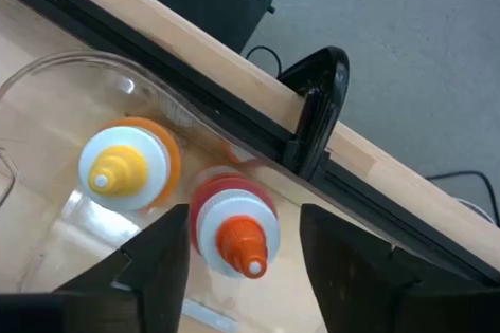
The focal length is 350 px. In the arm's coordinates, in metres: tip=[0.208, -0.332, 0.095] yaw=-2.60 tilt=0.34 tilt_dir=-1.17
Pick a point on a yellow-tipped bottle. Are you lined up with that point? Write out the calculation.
Yellow-tipped bottle: at (124, 170)
Going straight down, the gripper lands at: (252, 223)
Offset right in the image ≈ -0.038 m
Offset up in the image ≈ 0.016 m
Image right, in the arm's axes = (cos(yaw), sin(yaw)) = (cos(-2.60), sin(-2.60)) = (-0.857, -0.516)
Image up, in the arm's axes = (-sin(yaw), cos(yaw)) = (0.516, -0.857)
Move = offset right × image right + offset up × image up = -0.038 × (-0.857, -0.516) + 0.016 × (0.516, -0.857) = (0.041, 0.006) m
Target = tip + move = (0.208, -0.332) + (0.041, 0.006) = (0.249, -0.326) m
Length of the move = √(0.041² + 0.006²) = 0.041 m
Lined up (within 0.02 m)? 0.041 ≥ 0.02, so no
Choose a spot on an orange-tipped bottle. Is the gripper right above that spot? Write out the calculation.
Orange-tipped bottle: at (235, 229)
Going straight down, the gripper lands at: (252, 223)
Offset right in the image ≈ -0.006 m
Offset up in the image ≈ -0.001 m
Image right, in the arm's axes = (cos(yaw), sin(yaw)) = (cos(-2.60), sin(-2.60)) = (-0.857, -0.516)
Image up, in the arm's axes = (-sin(yaw), cos(yaw)) = (0.516, -0.857)
Move = offset right × image right + offset up × image up = -0.006 × (-0.857, -0.516) + (-0.001) × (0.516, -0.857) = (0.005, 0.004) m
Target = tip + move = (0.208, -0.332) + (0.005, 0.004) = (0.213, -0.328) m
Length of the move = √(0.005² + 0.004²) = 0.006 m
Lined up (within 0.02 m)? 0.006 < 0.02, so yes
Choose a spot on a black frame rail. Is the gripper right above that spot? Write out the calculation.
Black frame rail: at (201, 92)
Going straight down, the gripper lands at: (252, 223)
Offset right in the image ≈ -0.017 m
Offset up in the image ≈ 0.056 m
Image right, in the arm's axes = (cos(yaw), sin(yaw)) = (cos(-2.60), sin(-2.60)) = (-0.857, -0.516)
Image up, in the arm's axes = (-sin(yaw), cos(yaw)) = (0.516, -0.857)
Move = offset right × image right + offset up × image up = -0.017 × (-0.857, -0.516) + 0.056 × (0.516, -0.857) = (0.043, -0.039) m
Target = tip + move = (0.208, -0.332) + (0.043, -0.039) = (0.251, -0.371) m
Length of the move = √(0.043² + (-0.039)²) = 0.058 m
Lined up (within 0.02 m)? 0.058 ≥ 0.02, so no
